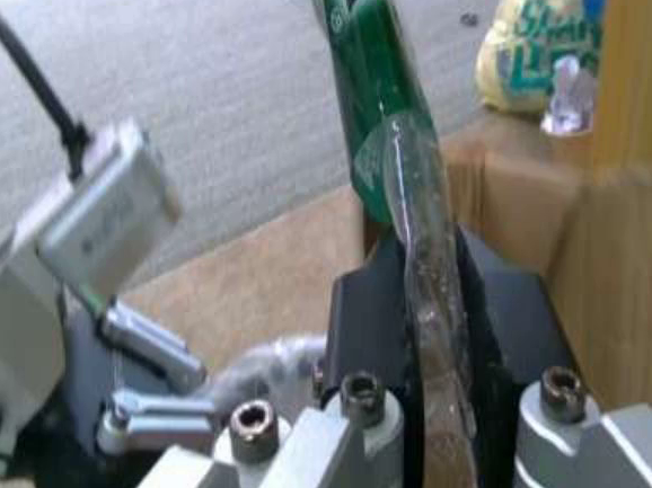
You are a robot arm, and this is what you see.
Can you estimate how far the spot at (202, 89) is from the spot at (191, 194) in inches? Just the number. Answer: 15
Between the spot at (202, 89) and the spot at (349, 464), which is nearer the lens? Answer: spot at (349, 464)
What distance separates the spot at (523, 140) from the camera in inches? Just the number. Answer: 38
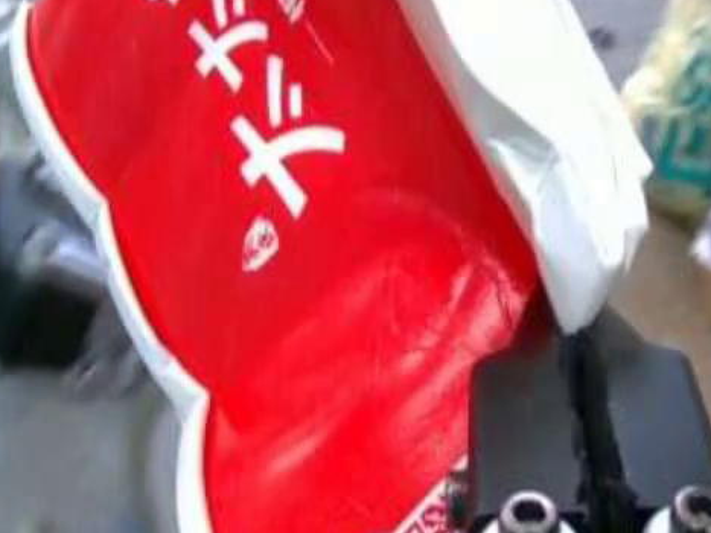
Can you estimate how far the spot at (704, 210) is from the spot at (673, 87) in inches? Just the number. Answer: 5
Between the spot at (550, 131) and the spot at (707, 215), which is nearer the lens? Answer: spot at (550, 131)
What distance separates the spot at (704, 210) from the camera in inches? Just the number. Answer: 33
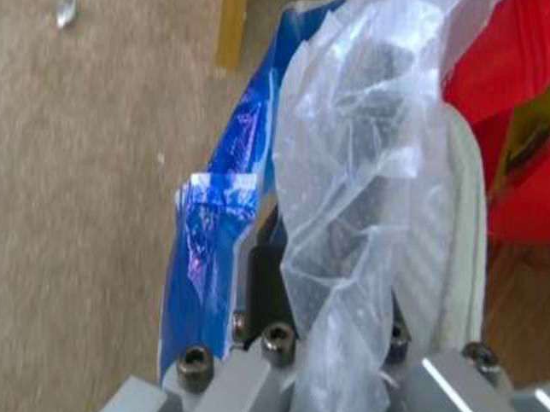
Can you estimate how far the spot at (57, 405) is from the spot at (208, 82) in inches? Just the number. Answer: 11
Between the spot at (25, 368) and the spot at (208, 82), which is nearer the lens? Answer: spot at (25, 368)
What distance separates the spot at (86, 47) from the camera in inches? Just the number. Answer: 18
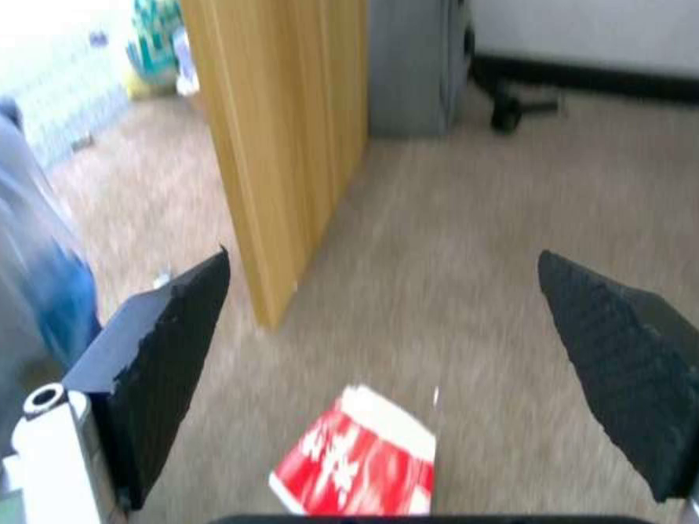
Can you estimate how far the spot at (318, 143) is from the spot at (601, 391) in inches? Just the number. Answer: 20
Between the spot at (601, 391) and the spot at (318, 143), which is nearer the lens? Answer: spot at (601, 391)
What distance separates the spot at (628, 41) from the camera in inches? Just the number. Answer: 29
